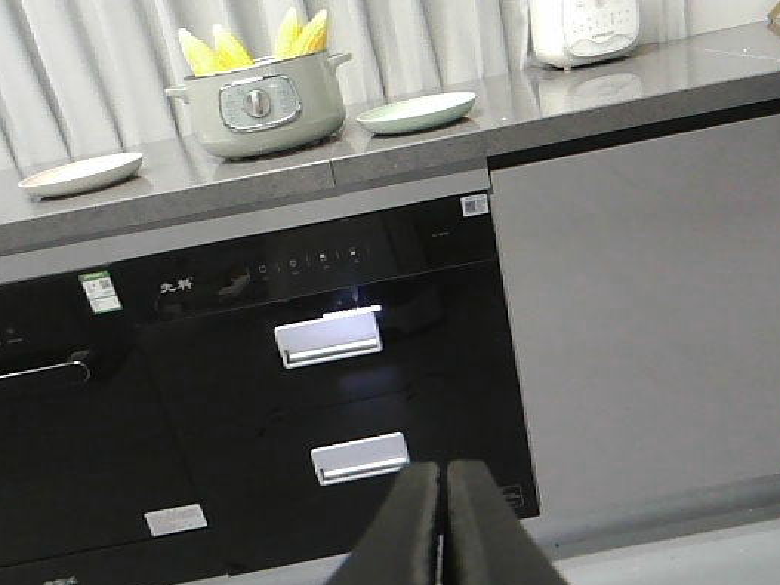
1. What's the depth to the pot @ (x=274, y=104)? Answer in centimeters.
112.1 cm
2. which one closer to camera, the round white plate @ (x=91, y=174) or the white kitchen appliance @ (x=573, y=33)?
the round white plate
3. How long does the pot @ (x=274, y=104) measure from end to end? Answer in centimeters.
23.9 cm
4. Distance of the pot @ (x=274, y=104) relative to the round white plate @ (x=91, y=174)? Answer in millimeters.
314 mm
